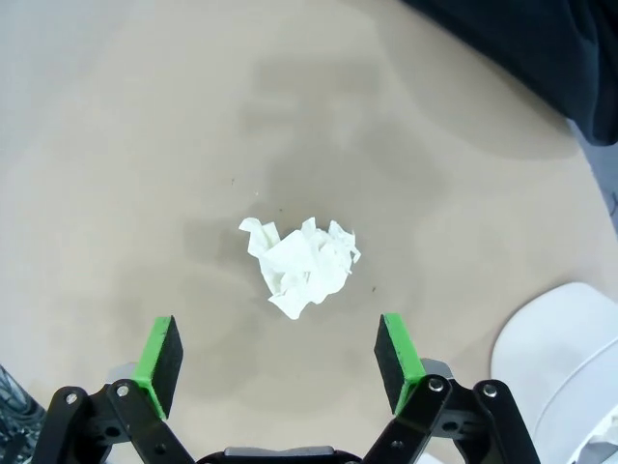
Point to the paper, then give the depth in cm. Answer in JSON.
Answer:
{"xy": [300, 266], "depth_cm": 22.1}

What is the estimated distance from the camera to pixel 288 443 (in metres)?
0.300

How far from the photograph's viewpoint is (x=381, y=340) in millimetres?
130

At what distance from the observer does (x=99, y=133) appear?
0.696ft

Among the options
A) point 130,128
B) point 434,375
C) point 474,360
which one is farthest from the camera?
point 474,360

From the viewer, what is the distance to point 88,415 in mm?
76

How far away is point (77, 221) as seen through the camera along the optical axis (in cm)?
23.2

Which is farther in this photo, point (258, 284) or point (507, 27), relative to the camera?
point (258, 284)

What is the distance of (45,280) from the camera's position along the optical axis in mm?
247

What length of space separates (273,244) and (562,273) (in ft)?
0.805

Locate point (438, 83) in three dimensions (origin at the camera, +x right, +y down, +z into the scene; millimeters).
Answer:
(85, -104, 205)

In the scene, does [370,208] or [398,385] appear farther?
[370,208]

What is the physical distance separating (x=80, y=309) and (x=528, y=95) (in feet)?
1.306

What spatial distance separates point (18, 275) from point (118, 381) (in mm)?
265

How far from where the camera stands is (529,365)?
214 millimetres

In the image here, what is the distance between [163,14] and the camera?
0.188 m

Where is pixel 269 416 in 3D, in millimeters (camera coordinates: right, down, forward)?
(-36, 157, 288)

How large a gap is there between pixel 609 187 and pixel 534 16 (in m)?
0.191
